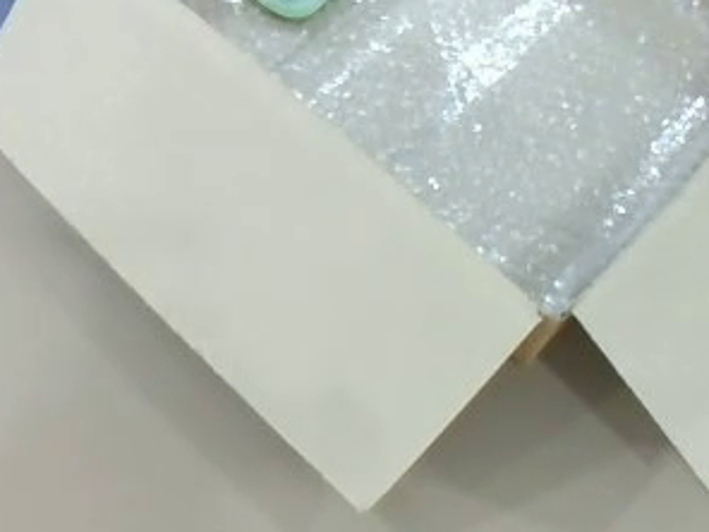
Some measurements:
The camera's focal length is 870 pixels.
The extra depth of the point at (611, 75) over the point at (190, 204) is 82 millimetres.
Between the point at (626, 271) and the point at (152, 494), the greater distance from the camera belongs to the point at (152, 494).
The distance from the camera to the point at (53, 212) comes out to 503 millimetres.
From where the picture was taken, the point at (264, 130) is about 403 millimetres away.
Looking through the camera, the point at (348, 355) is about 392 millimetres away.
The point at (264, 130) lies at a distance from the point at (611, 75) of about 226 millimetres.
